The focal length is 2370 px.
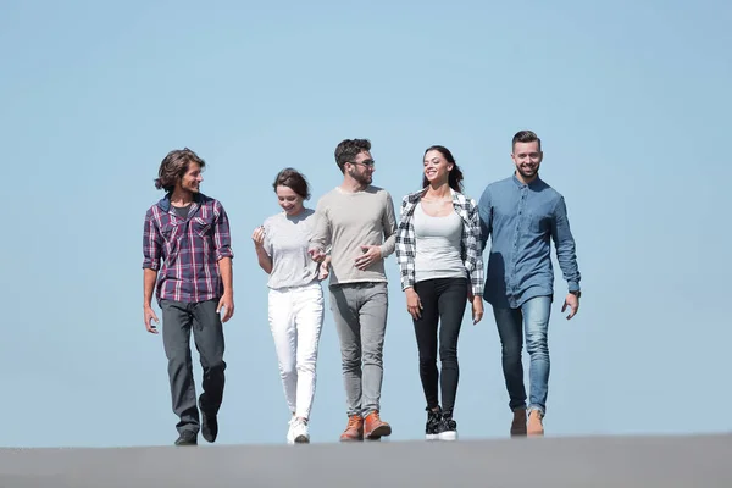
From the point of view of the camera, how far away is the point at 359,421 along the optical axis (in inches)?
757

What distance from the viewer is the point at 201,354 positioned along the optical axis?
62.2ft

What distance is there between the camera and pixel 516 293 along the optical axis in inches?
761

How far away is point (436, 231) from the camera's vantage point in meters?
19.0

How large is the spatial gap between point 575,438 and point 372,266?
530cm

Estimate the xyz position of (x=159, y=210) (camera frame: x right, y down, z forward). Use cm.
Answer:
(-168, -27, 1930)

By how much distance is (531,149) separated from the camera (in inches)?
786

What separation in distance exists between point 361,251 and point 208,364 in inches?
62.1

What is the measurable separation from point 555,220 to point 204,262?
2993mm

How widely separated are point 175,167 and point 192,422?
2.14m

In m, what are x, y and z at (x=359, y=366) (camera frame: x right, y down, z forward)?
(-0.06, 1.02, 19.62)

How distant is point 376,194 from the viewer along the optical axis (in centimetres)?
1962

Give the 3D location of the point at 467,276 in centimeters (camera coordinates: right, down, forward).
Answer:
(82, 26, 1917)

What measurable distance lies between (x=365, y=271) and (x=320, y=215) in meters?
0.72

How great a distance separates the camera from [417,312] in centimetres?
1900

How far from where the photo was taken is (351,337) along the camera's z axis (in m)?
19.5

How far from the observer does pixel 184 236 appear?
19.0m

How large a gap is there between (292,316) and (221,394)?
4.29ft
